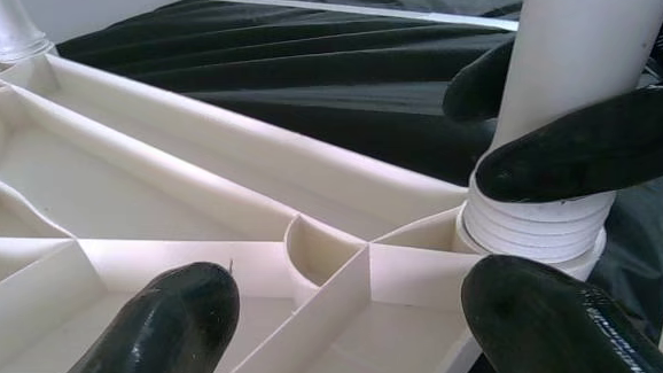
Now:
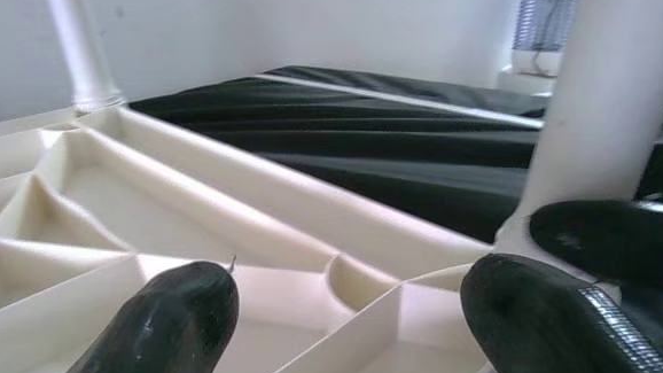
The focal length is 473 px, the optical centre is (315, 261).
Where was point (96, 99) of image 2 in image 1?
[19, 47]
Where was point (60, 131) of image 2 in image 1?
out of view
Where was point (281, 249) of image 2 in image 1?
[237, 209]
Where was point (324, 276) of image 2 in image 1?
[284, 243]
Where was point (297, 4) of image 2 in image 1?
out of view
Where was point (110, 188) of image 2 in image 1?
[48, 155]
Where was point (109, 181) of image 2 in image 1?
[45, 147]
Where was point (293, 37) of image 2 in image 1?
out of view
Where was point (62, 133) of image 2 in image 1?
out of view
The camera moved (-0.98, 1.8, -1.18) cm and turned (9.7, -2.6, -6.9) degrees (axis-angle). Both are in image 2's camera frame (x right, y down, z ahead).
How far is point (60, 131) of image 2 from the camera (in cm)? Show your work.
Match in image 1: out of view, so can't triangulate
Depth ≈ 45.2 cm
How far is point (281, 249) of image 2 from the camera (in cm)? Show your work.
Match in image 1: (237, 209)
Lens distortion: small
With the camera's turn undone = (237, 209) rotated by (-9.7, 2.6, 6.9) degrees = (261, 282)
Disparity in y = 282 - 249 = 33 px
Pixels from centre = 282 - 261 = 21 px
Depth = (focal length × move down - pixels from centre × move ahead) / disparity = (473 × 1.8 - 21 × (-1.18)) / 33 = (851.4 - (-24.78)) / 33 = 876.18 / 33 = 26.6 cm
